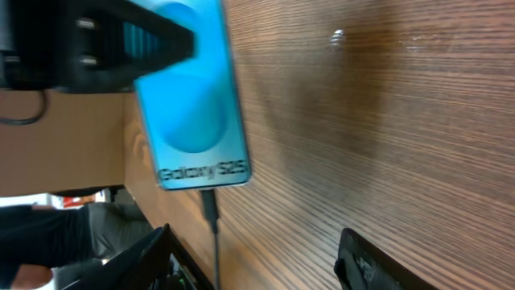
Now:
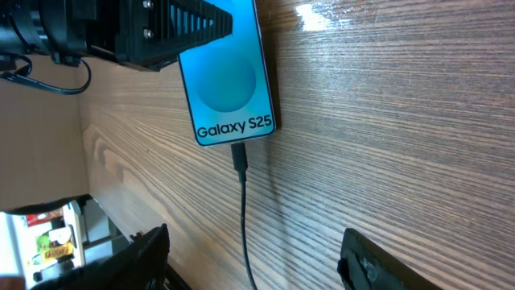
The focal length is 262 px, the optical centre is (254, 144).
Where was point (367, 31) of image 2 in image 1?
[437, 60]
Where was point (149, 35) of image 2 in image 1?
moved
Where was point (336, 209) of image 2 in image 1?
[384, 236]
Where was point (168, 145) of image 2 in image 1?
hidden
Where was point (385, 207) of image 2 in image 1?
[441, 241]
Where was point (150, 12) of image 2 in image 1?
moved
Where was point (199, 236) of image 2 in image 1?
[232, 241]
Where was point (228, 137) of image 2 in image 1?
moved
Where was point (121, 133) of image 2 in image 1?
hidden
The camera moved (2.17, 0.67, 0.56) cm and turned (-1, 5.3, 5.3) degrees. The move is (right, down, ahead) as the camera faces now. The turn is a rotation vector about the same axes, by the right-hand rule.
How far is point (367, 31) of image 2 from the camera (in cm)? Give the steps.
In image 1: (437, 60)
Lens distortion: small
Without the rotation = (437, 60) rotated by (1, -5.3, -5.3) degrees = (396, 45)
Shift in x = 396 - 367 = 29 px
Pixels from centre = 396 - 254 = 142 px
Depth = (focal length * move right - pixels from centre * move ahead) / shift = (262 * 2.17 - 142 * 0.56) / 29 = (568.54 - 79.52) / 29 = 489.02 / 29 = 16.9 cm
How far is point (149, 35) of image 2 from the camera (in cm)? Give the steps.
In image 1: it moved, so can't triangulate
Estimated depth ≈ 19.0 cm
